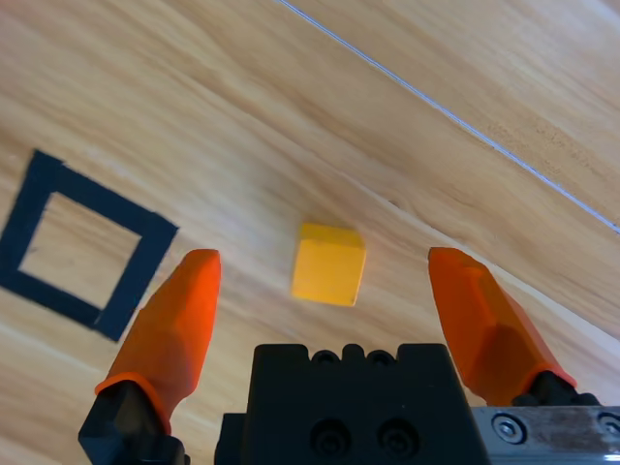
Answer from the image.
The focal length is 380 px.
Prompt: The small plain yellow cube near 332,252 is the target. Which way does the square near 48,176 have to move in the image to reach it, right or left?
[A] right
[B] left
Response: [A] right

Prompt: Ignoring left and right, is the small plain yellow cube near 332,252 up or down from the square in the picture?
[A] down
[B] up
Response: [A] down

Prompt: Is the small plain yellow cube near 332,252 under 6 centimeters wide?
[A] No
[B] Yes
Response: [B] Yes

